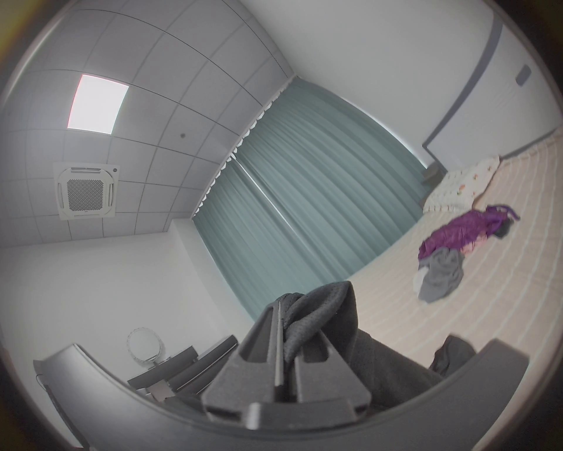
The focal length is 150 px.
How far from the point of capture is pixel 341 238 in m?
1.707

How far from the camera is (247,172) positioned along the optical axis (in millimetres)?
2256

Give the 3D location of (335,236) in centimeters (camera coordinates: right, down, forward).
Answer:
(63.7, 12.9, 173.6)

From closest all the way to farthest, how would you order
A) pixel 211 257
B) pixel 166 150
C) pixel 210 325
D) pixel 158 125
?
pixel 158 125, pixel 166 150, pixel 210 325, pixel 211 257

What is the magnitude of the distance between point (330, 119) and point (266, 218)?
5.176ft

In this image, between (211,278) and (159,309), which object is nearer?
(159,309)

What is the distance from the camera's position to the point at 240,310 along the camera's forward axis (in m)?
2.395

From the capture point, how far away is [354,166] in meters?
1.583

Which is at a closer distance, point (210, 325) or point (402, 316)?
point (402, 316)

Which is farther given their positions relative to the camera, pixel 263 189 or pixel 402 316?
pixel 263 189

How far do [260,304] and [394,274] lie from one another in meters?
2.105

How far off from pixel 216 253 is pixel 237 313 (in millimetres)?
1146

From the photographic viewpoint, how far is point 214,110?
160.7 centimetres

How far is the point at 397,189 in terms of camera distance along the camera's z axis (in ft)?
4.574

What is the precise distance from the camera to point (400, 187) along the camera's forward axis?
137.8 centimetres

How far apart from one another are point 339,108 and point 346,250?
179.4cm

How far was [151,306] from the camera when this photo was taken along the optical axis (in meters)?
1.689

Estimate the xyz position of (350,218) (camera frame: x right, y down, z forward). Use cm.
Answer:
(79.5, -8.3, 164.7)

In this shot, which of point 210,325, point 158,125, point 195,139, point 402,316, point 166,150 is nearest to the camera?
point 402,316

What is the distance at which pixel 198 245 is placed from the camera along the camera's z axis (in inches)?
106.07

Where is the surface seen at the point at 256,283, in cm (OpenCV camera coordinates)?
(-39.8, 91.0, 231.5)

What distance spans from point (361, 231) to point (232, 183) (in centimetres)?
203.8

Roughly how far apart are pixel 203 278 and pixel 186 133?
223.5 cm
